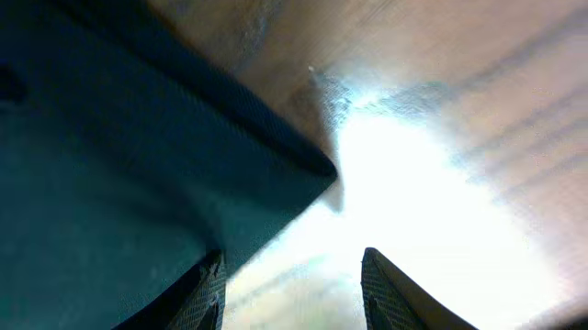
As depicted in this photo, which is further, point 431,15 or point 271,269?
point 271,269

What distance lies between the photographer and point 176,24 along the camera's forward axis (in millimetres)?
70

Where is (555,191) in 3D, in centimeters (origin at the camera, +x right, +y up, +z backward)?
(9.8, -1.0, -11.0)

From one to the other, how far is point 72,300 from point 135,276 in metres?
0.03

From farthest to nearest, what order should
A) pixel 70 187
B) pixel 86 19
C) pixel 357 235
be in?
pixel 357 235
pixel 70 187
pixel 86 19

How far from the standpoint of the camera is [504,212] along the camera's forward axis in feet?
0.37

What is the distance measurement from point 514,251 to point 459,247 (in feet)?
0.09

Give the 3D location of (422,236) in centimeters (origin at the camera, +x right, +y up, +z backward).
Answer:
(5.1, -2.9, -11.6)

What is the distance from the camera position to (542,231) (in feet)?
0.40

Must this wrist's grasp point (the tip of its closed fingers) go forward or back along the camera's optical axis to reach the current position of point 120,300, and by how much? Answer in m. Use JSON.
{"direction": "forward", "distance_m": 0.019}

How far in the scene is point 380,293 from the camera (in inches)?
3.00

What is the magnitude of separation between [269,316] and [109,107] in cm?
10.9

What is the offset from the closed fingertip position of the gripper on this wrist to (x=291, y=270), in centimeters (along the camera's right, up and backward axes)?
(0.0, -0.8, -2.4)

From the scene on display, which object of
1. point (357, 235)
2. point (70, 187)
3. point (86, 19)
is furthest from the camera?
point (357, 235)

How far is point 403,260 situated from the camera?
0.402 ft

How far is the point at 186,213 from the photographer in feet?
0.32

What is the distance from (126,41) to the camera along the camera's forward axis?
7.1 cm

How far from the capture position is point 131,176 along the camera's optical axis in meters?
0.09

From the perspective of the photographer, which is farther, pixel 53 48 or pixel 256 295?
pixel 256 295

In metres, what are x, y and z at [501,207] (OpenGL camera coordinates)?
(0.079, -0.017, -0.112)

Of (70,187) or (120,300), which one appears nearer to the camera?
(70,187)

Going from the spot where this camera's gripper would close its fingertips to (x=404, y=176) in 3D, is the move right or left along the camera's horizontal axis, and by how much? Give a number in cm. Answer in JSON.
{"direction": "right", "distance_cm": 3.8}

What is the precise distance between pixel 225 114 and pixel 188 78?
0.52 inches

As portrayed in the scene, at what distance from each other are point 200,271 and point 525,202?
0.12 metres

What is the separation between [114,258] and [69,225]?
18 mm

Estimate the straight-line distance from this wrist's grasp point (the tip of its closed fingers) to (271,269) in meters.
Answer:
0.03

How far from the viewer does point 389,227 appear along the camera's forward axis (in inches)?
4.40
